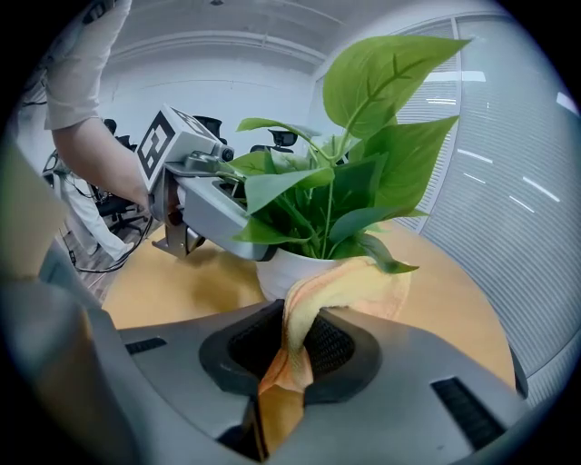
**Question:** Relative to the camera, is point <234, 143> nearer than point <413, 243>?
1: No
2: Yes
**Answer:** 1: No

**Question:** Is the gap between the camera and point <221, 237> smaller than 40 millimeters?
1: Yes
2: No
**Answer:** 2: No

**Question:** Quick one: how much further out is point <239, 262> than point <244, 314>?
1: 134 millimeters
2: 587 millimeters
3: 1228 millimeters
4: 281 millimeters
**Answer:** 1: 134 millimeters

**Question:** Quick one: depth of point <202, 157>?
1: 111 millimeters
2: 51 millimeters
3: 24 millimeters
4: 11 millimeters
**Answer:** 1: 111 millimeters

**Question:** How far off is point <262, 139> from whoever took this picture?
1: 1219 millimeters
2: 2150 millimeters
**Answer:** 2: 2150 millimeters

